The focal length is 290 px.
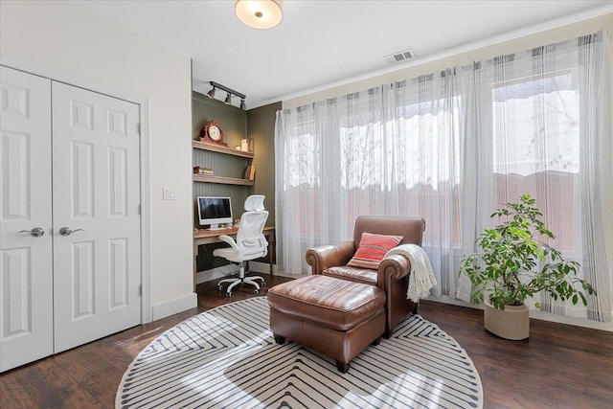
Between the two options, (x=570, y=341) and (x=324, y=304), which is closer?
(x=324, y=304)

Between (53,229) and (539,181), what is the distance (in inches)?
159

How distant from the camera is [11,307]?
1983 mm

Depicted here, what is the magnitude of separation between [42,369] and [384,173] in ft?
11.2

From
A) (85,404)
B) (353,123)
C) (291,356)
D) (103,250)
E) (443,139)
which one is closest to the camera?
(85,404)

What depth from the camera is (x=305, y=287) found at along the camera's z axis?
2.21 meters

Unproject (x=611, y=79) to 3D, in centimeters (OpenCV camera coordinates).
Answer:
(249, -102, 239)

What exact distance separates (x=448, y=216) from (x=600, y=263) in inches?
47.0

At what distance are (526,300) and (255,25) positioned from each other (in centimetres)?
334

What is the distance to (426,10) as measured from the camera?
2.43 meters

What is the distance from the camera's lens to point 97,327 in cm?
241

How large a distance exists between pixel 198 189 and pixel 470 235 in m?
3.44

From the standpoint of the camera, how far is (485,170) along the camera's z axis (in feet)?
9.42

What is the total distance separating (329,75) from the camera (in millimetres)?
3664

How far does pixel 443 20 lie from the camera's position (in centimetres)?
257

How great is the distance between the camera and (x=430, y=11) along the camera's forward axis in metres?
2.45

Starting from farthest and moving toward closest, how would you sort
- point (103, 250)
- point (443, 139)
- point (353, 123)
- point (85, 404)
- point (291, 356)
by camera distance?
point (353, 123), point (443, 139), point (103, 250), point (291, 356), point (85, 404)

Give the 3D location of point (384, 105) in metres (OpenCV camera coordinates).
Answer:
(0.92, -1.17, 3.47)

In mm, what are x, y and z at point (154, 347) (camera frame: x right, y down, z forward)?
(-1177, 1107, 2275)

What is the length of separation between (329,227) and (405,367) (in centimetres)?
215

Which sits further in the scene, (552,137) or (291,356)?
(552,137)

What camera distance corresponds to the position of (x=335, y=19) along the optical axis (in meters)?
2.54

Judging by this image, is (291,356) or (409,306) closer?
(291,356)
